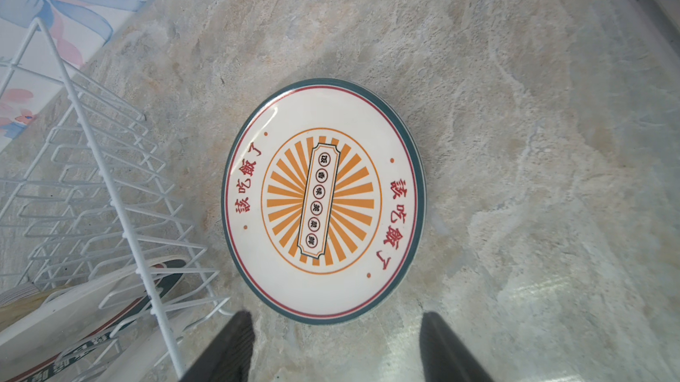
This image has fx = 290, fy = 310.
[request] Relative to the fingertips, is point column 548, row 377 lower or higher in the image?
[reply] Lower.
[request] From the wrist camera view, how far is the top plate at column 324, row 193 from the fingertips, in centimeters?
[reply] 14.6 cm.
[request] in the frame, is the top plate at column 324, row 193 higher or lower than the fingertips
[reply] Higher.
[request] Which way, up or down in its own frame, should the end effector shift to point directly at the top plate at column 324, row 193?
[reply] Down.
